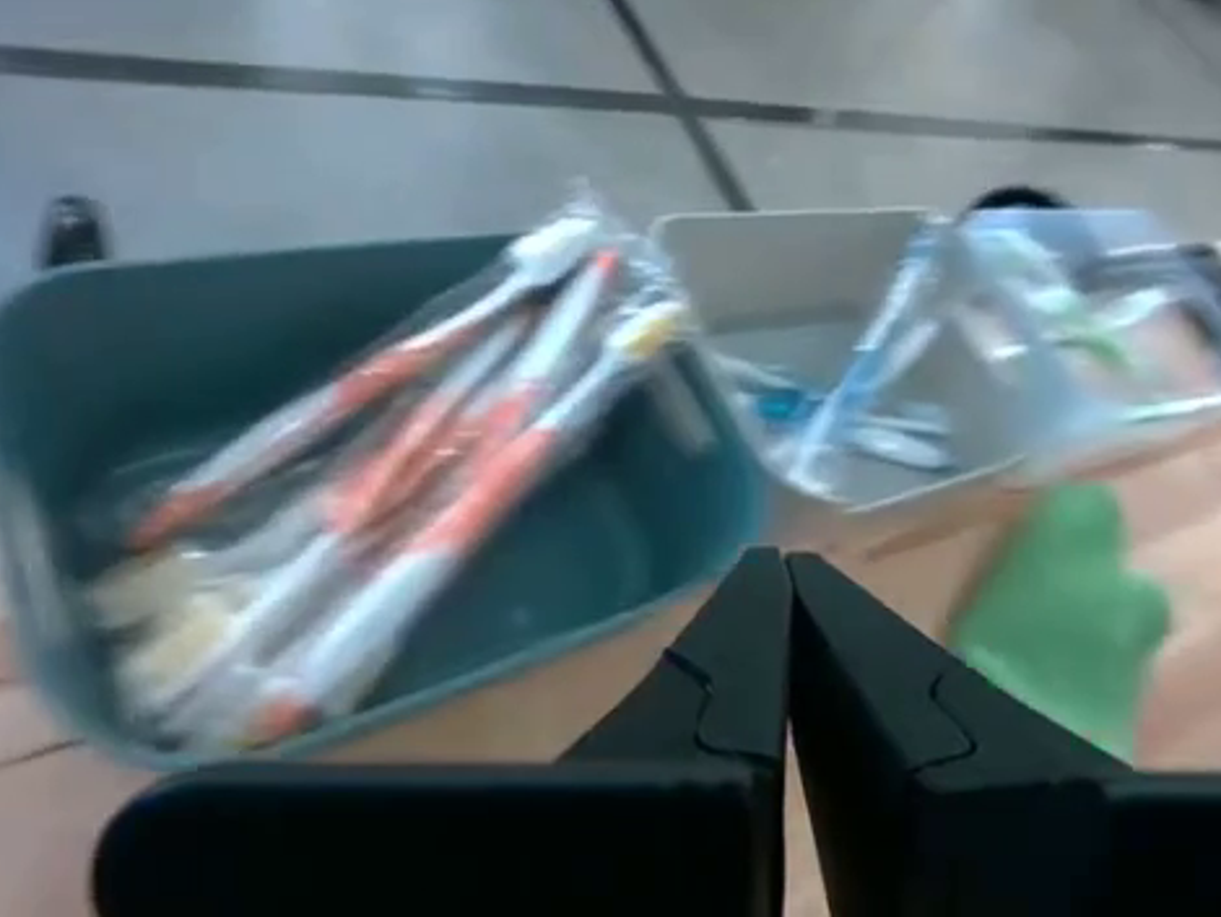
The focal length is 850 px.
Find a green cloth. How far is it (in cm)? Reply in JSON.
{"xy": [1063, 622], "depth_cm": 39.3}
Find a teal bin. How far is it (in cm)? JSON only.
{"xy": [133, 357], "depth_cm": 24.1}
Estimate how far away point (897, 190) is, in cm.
233.8
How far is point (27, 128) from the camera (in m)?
1.322
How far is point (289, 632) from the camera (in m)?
0.233
